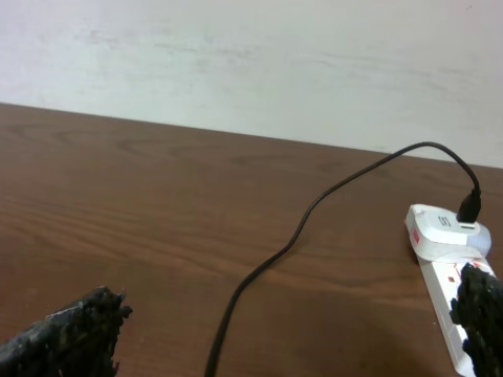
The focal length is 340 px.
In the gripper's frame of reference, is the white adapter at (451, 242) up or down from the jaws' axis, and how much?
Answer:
108 millimetres down
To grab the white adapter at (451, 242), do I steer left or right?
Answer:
Right
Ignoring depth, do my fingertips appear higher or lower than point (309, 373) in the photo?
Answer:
Higher
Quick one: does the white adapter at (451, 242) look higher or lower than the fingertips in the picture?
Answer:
Higher
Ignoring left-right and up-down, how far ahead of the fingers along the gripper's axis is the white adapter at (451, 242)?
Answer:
Approximately 196 millimetres
